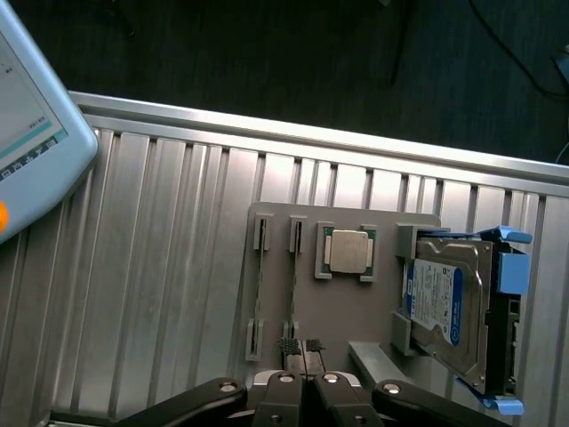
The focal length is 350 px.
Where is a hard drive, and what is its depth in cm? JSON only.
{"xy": [465, 320], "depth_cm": 25.0}
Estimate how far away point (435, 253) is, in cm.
30.3
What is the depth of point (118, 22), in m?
1.256
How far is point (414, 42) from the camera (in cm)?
130.6
